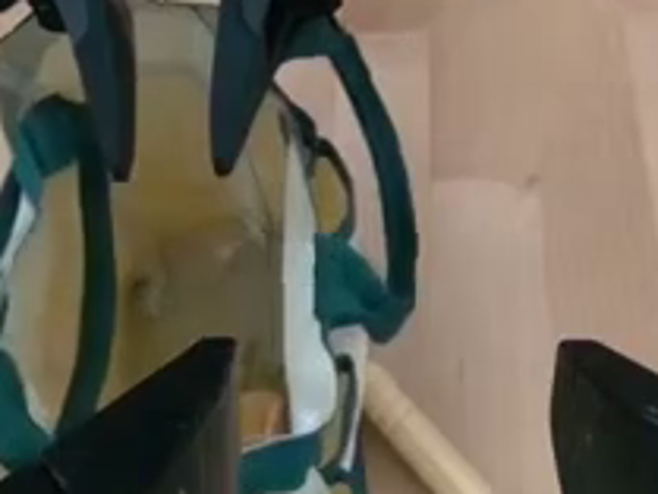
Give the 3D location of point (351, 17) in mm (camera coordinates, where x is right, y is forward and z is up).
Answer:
(11, 545, 124)

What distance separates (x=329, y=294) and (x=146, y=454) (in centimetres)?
20.1

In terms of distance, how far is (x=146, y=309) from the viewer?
1.478ft

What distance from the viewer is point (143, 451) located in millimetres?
77

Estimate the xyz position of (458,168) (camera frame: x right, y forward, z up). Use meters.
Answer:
(0.059, 0.474, 0.037)

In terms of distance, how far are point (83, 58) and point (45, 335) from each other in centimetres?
9.2

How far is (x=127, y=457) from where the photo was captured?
2.97 inches

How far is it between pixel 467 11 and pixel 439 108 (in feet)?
0.226

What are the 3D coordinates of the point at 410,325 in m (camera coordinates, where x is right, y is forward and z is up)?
(0.034, 0.430, -0.033)

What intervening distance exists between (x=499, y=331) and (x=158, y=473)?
360 millimetres

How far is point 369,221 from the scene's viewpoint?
0.464 metres

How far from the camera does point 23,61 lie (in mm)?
327

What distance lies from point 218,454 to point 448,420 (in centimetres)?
32.2

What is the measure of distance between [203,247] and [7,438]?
0.208 metres

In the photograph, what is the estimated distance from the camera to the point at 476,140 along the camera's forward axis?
482 millimetres

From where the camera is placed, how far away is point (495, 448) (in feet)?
1.294

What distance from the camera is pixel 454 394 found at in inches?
16.10

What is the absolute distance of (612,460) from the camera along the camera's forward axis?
0.298 ft
